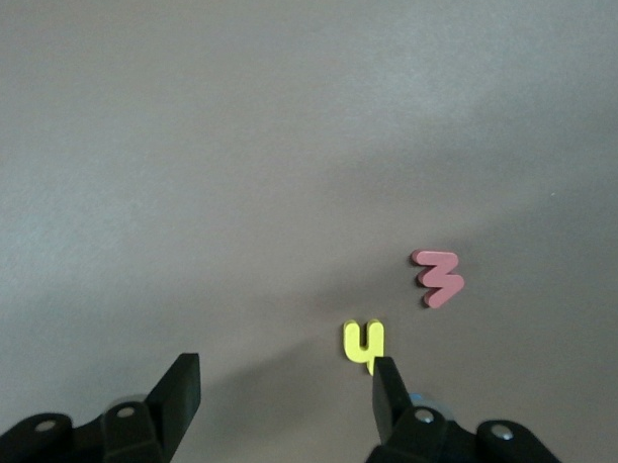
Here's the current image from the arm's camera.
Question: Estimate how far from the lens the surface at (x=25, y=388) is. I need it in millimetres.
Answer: The z-distance from the camera to the surface at (x=25, y=388) is 229 mm.

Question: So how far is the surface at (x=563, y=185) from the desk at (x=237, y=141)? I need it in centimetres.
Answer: The Euclidean distance from the surface at (x=563, y=185) to the desk at (x=237, y=141) measures 20 cm.

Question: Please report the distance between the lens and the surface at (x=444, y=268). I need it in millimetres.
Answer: The distance from the camera to the surface at (x=444, y=268) is 229 mm.

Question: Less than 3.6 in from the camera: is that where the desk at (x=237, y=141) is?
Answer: No

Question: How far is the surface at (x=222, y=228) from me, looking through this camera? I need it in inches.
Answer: Along the camera's viewing axis, the surface at (x=222, y=228) is 9 in out.

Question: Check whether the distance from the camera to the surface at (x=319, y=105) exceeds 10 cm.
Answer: Yes

